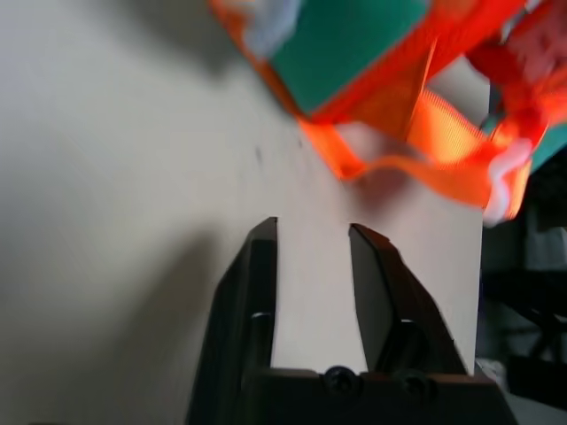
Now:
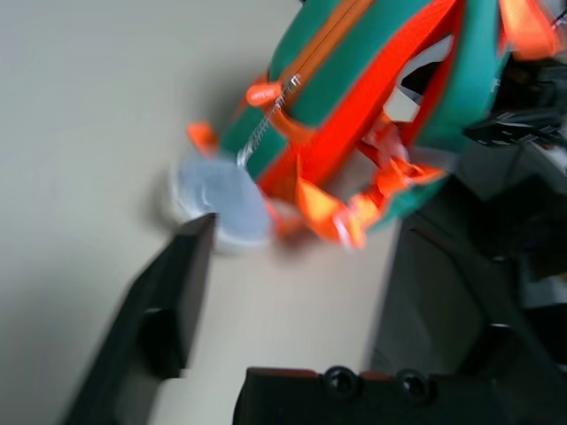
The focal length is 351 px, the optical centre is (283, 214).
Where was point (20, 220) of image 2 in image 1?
out of view
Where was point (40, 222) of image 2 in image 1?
out of view
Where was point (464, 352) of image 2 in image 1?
on the gripper
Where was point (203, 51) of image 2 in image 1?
out of view
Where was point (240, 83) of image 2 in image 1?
out of view
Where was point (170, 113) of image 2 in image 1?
out of view
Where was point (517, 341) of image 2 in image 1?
on the gripper
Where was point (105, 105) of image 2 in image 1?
out of view
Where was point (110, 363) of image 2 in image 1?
on the gripper
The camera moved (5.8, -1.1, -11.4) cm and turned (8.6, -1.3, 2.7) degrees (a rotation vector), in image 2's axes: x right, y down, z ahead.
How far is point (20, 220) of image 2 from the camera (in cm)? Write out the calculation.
Same point in image 1: out of view, so can't triangulate
Estimated depth ~ 25.7 cm
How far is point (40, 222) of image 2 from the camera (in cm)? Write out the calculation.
Same point in image 1: out of view, so can't triangulate
Estimated depth ~ 26.2 cm
